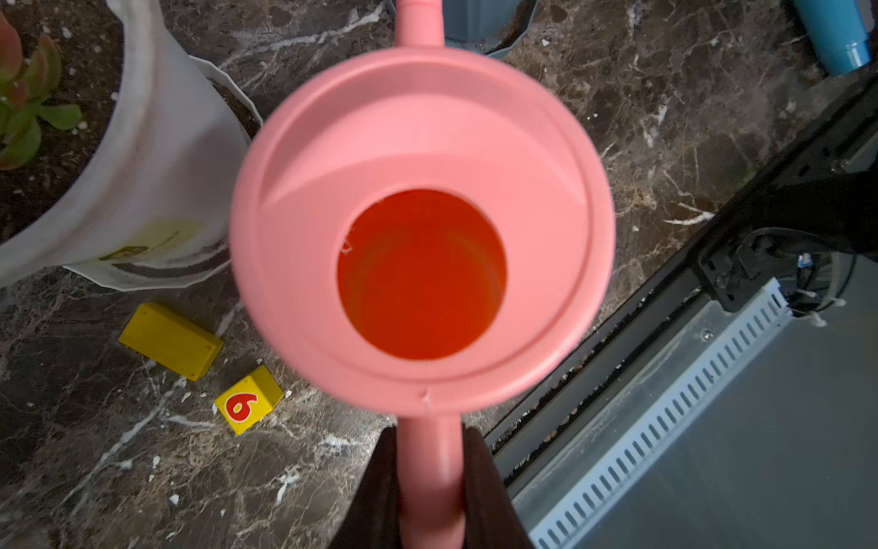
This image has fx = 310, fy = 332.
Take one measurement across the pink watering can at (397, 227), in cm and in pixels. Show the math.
True size ≈ 7.4 cm
Edges: (285, 100), (534, 383)
Apparent size = √((534 − 285)² + (383 − 100)²) = 377 px
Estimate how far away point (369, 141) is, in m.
0.069
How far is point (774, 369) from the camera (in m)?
0.317
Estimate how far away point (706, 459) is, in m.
0.303
